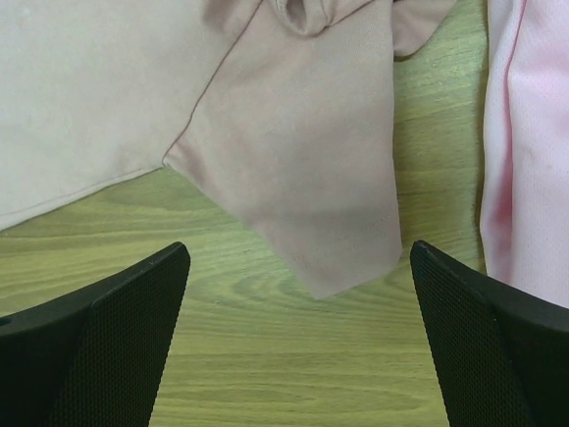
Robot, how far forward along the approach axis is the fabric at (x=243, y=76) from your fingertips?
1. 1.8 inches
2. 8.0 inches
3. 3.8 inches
3. 3.8 inches
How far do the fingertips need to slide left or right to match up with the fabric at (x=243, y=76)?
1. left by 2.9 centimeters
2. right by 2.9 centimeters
1. left by 2.9 centimeters
